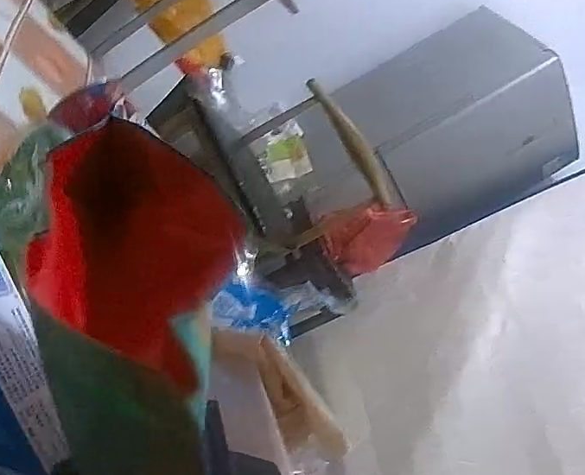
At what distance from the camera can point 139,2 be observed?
1.712 metres

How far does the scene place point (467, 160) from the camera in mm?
2126

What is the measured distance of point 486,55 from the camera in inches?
82.04

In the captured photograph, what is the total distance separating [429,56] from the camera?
7.464ft

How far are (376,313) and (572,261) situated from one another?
0.820m

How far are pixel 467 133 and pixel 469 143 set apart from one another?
0.048m

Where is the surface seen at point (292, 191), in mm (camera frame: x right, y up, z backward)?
(3, 172, -1981)

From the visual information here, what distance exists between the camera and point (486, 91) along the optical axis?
6.464 ft

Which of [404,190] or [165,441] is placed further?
[404,190]

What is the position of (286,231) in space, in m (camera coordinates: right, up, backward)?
(-0.016, 0.016, -1.463)

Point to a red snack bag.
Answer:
(138, 258)

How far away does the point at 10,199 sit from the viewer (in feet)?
0.826

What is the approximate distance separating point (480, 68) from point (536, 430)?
139.9 centimetres

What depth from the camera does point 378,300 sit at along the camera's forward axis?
2080mm

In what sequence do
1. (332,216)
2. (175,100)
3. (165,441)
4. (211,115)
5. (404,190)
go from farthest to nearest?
(404,190)
(175,100)
(332,216)
(211,115)
(165,441)

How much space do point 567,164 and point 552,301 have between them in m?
0.798

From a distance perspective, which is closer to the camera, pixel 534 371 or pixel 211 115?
pixel 211 115

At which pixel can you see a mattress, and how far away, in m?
(553, 336), 1.693 m

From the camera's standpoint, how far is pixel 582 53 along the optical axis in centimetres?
252.1
